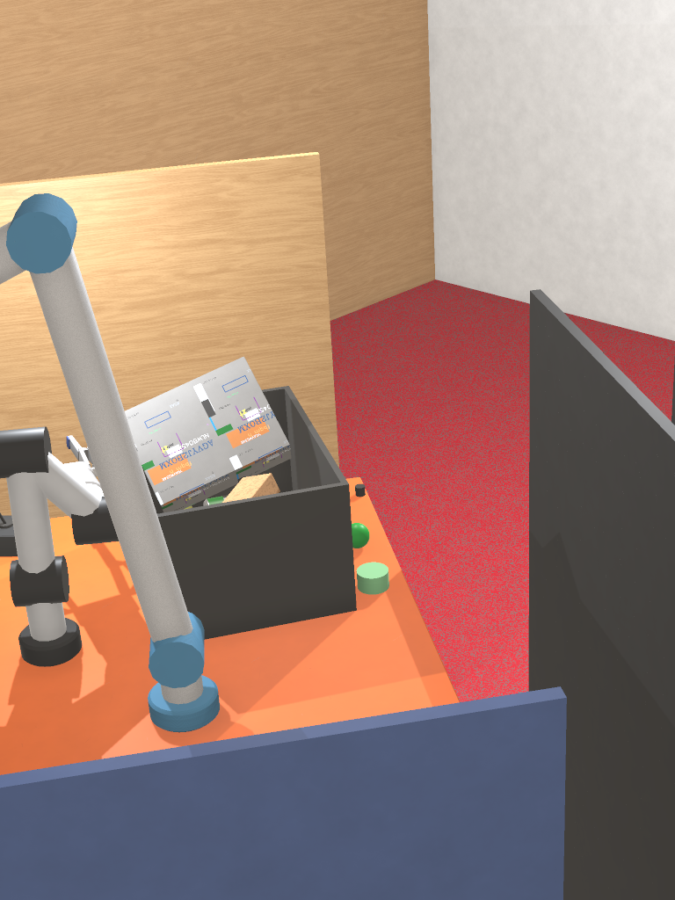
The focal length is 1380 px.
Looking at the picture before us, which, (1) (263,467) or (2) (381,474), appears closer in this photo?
(1) (263,467)

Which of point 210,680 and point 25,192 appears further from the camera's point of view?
point 25,192

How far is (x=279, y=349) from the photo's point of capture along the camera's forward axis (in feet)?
9.05

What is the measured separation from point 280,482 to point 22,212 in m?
0.97

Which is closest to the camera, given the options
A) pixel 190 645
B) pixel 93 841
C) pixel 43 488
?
pixel 93 841

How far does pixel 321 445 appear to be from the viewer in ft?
7.13

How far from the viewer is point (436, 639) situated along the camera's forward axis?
146.28 inches

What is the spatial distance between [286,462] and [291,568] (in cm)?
39.8

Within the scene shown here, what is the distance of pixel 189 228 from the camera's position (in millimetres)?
2624

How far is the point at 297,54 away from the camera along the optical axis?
5431mm

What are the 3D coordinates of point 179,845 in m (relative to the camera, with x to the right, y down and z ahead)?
(-0.162, 0.405, 1.417)

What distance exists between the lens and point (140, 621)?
2.15 m

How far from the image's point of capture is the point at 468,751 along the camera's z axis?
143.3 cm

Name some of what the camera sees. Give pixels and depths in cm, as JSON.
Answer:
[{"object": "ball", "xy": [359, 535], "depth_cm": 229.1}]

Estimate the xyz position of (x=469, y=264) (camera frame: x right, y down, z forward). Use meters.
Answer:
(0.593, -0.830, 6.202)

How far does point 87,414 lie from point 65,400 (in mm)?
1052

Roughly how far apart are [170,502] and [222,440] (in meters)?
0.13

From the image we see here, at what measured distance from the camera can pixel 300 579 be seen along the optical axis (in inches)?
82.41
